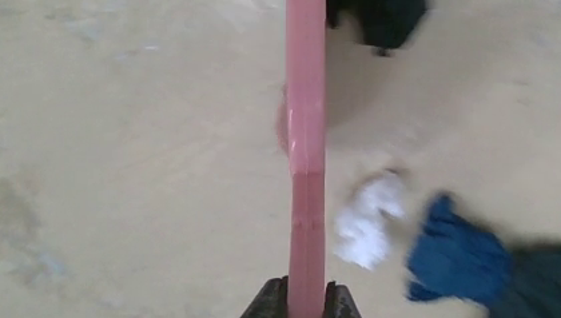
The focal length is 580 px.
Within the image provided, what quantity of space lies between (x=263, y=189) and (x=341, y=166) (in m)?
0.05

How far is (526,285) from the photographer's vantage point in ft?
0.85

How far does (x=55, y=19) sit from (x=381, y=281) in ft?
0.69

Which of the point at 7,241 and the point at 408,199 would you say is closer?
the point at 408,199

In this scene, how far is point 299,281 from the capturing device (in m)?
0.13

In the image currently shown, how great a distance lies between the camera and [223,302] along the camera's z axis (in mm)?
359

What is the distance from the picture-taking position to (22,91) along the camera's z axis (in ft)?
1.06

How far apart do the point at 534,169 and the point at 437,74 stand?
6.2 centimetres

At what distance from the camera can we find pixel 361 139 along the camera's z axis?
0.27m

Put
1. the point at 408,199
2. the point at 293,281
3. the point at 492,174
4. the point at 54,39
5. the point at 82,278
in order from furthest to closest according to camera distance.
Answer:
the point at 82,278
the point at 54,39
the point at 408,199
the point at 492,174
the point at 293,281

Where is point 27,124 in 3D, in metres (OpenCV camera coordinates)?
(-0.139, -0.018, 0.335)

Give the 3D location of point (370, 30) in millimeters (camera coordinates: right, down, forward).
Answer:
(35, -49, 222)

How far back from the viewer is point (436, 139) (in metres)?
0.26

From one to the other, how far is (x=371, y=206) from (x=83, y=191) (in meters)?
0.17

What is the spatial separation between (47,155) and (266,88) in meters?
0.15

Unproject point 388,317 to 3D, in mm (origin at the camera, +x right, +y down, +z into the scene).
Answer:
(62, 91, 320)

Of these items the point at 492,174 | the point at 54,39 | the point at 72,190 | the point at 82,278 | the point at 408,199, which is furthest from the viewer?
the point at 82,278

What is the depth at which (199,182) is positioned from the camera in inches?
12.41

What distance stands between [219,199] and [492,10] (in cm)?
17.0

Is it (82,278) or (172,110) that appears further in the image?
(82,278)

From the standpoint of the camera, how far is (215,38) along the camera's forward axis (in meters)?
0.27

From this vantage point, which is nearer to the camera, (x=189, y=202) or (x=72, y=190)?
(x=189, y=202)

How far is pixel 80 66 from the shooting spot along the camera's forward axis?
0.30m
